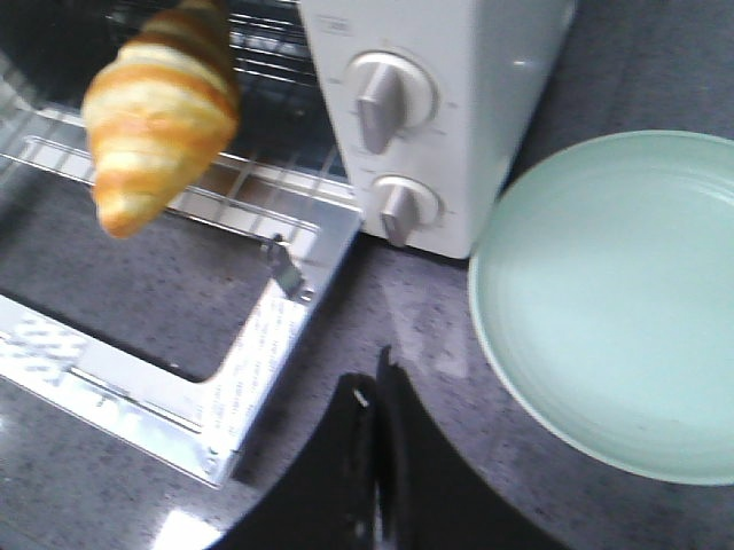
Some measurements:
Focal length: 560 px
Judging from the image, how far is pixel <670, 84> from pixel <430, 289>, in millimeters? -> around 218 millimeters
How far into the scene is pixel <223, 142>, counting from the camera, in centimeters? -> around 30.7 centimeters
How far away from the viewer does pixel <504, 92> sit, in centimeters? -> around 24.4 centimeters
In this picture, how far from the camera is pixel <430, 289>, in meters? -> around 0.340 meters
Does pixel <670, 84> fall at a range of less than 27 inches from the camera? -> yes
